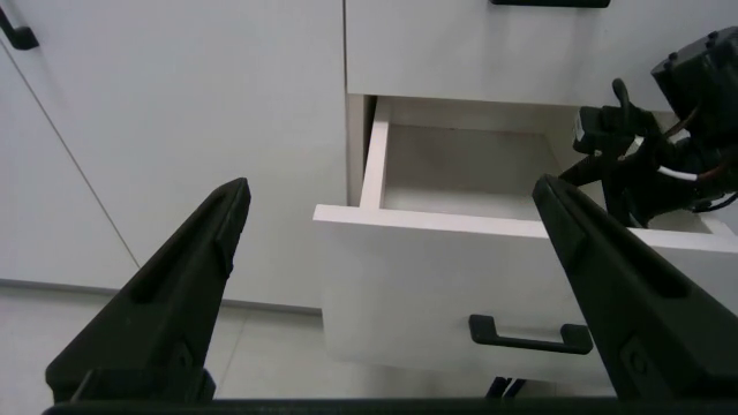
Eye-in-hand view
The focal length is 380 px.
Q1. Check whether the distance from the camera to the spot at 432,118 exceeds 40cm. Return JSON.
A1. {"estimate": true}

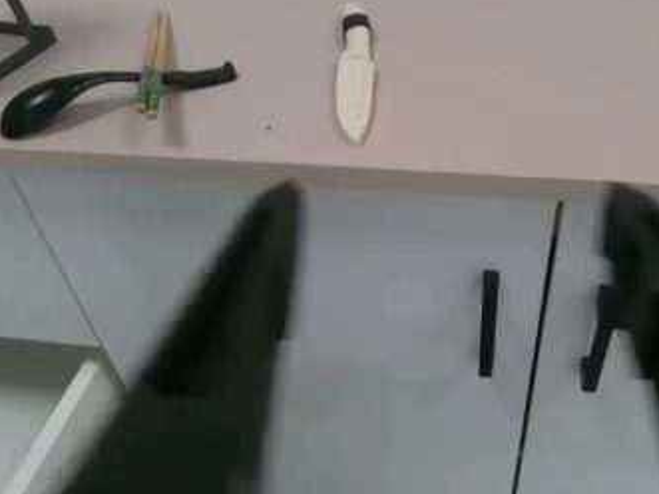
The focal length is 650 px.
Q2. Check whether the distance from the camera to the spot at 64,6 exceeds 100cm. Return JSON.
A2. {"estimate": false}

